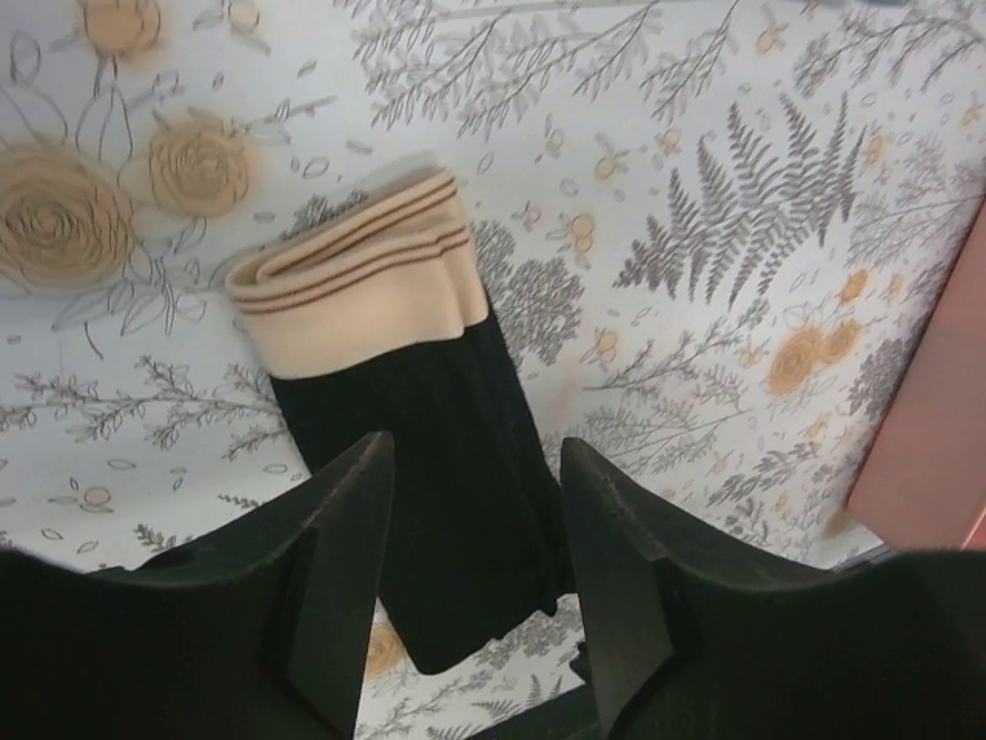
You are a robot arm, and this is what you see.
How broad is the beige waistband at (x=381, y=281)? roughly 4.9 cm
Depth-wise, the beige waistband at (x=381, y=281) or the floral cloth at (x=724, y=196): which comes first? the beige waistband
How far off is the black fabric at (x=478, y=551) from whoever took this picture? roughly 29.1 cm
